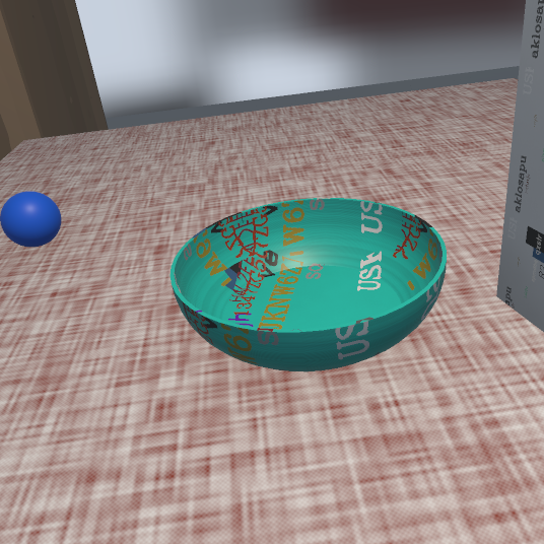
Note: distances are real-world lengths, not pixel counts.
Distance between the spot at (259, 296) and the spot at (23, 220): 184 mm
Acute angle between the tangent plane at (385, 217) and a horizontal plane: 84 deg
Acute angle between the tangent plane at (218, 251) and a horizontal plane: 70 deg
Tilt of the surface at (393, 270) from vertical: 46 deg
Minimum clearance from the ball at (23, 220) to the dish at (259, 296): 142 mm
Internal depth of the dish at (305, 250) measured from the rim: 35 mm
